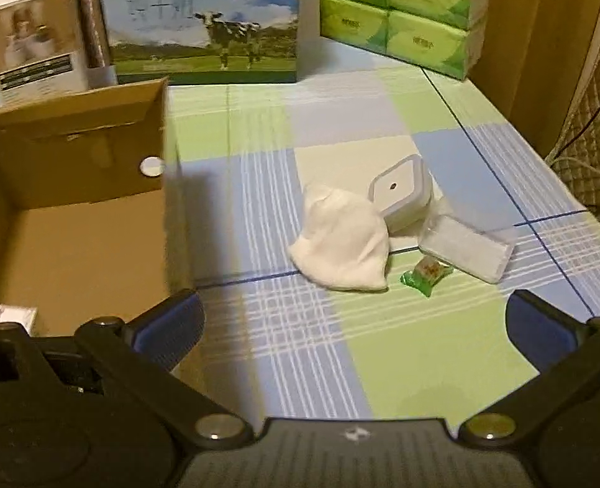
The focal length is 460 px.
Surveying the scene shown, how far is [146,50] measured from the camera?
0.582 meters

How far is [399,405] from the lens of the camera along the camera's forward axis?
0.325 m

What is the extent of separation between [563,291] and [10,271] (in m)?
0.535

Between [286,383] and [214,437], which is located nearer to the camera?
[214,437]

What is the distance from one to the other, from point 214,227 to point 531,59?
0.791m

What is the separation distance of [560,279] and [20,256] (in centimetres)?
53.3

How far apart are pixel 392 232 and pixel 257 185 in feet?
0.495

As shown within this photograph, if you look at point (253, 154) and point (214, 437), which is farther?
point (253, 154)

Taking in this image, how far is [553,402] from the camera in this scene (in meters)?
0.064

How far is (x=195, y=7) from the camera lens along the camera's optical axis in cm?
53.9

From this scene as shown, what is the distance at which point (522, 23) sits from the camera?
2.510 ft

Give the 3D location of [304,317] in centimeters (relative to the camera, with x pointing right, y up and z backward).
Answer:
(0.3, -6.1, -38.1)

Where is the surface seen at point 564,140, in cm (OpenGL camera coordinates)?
(59.2, 22.1, -90.2)

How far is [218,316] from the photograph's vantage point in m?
0.383

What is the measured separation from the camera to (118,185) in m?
0.458

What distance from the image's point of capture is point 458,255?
0.416 meters
